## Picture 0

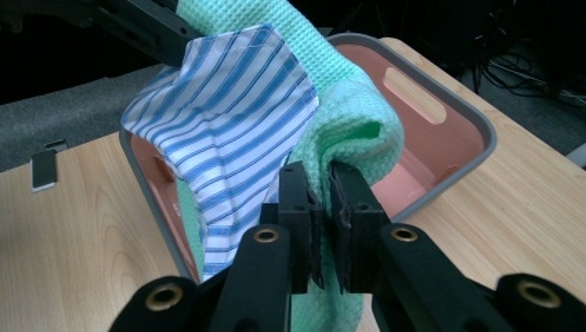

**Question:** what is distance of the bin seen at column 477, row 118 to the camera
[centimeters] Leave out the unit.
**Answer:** 26.3

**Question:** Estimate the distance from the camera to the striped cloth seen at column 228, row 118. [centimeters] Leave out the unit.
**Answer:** 14.1

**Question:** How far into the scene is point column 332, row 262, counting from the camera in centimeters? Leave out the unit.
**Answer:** 8.7

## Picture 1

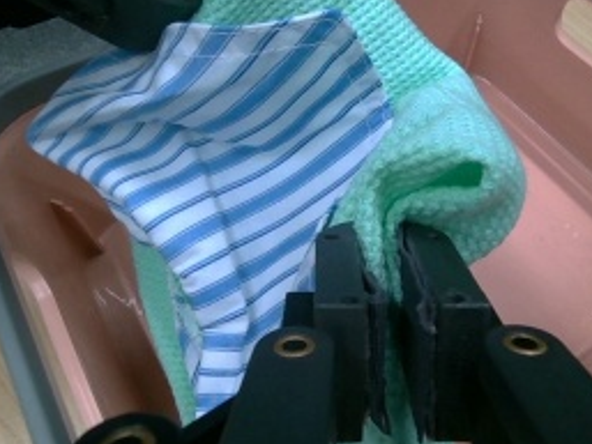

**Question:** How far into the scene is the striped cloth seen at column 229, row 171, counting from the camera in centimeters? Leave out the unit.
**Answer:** 12.6

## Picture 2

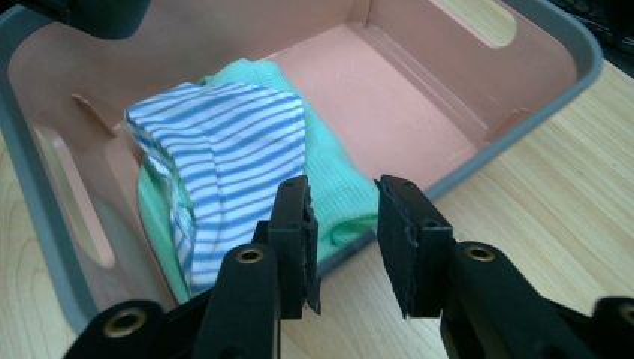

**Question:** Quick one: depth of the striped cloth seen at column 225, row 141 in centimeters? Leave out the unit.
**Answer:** 20.2

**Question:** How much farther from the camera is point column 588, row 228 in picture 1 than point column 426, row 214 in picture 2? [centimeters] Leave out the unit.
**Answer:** 16.6

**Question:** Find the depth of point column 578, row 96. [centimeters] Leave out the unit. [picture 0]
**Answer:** 142.7

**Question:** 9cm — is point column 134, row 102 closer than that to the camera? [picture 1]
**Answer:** No

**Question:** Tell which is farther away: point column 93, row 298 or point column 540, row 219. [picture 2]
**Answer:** point column 540, row 219

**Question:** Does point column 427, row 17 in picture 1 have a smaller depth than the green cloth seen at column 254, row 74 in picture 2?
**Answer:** No

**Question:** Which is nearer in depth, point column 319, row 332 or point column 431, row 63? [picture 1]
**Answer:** point column 319, row 332

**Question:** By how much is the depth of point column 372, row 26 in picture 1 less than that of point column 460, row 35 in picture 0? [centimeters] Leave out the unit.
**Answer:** 121.7

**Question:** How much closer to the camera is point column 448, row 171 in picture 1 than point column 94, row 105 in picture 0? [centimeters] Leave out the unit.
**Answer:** 116.7

